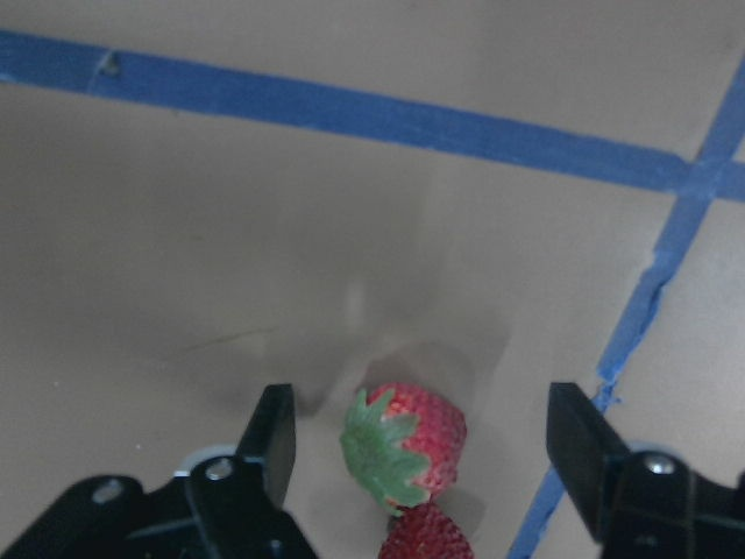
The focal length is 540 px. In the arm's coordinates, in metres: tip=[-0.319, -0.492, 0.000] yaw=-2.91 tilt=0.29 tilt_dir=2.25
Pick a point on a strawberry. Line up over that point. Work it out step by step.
Strawberry: at (404, 433)
Spot straight below the gripper: (420, 409)
Gap right in the image ≈ -0.008 m
Gap up in the image ≈ 0.013 m (as if seen from straight overhead; perspective puts the point's pixel below the landing spot)
Image right, in the arm's axes = (cos(yaw), sin(yaw)) = (cos(-2.91), sin(-2.91)) = (-0.973, -0.230)
Image up, in the arm's axes = (-sin(yaw), cos(yaw)) = (0.230, -0.973)
Move = gap right × image right + gap up × image up = -0.008 × (-0.973, -0.230) + 0.013 × (0.230, -0.973) = (0.011, -0.011) m
Goal = tip + move = (-0.319, -0.492) + (0.011, -0.011) = (-0.308, -0.503) m
Distance to move = √(0.011² + (-0.011)²) = 0.016 m
Lined up before the move (within 0.02 m)? 0.016 < 0.02, so yes
